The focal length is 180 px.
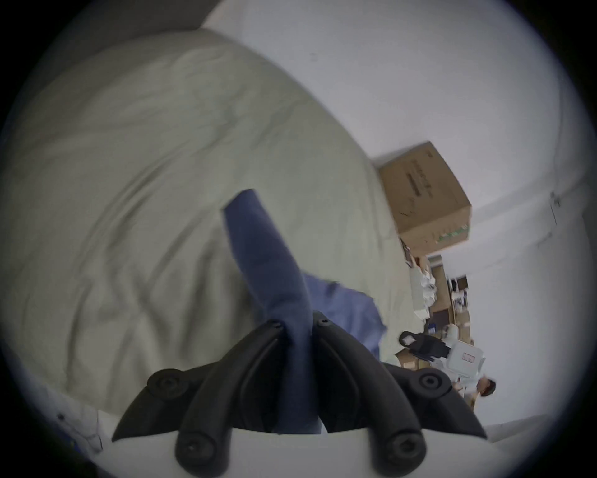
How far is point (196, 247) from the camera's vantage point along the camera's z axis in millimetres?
174

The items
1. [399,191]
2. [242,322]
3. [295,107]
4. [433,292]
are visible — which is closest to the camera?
[242,322]

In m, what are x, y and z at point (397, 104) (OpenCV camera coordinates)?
(0.597, -0.820, 0.755)

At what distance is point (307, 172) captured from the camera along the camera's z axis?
39.8cm

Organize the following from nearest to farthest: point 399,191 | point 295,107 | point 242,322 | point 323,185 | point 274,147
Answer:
point 242,322
point 274,147
point 323,185
point 295,107
point 399,191

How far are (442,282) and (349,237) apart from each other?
184.0 cm

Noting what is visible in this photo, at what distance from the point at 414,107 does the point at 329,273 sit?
118.6 cm

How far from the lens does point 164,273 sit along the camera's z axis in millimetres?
140

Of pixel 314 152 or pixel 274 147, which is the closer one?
pixel 274 147

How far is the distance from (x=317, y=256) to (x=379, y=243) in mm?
391

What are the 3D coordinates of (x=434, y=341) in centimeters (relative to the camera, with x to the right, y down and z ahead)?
(29.7, 22.2, 26.9)

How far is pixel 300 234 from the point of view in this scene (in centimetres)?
30.9

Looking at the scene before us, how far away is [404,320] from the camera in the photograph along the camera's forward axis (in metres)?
0.609

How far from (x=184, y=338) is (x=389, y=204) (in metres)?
1.224

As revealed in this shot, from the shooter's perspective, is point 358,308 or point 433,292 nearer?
point 358,308

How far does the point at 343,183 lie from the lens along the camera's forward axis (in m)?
0.544

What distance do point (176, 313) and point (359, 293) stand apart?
0.353m

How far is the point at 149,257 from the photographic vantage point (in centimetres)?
13.3

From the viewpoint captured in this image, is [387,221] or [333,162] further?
[387,221]

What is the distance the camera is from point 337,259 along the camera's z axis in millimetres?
368

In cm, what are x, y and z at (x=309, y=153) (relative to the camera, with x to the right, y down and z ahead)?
(2.8, -23.5, 44.4)

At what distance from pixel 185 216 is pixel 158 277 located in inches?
2.94

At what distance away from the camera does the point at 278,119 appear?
0.398m
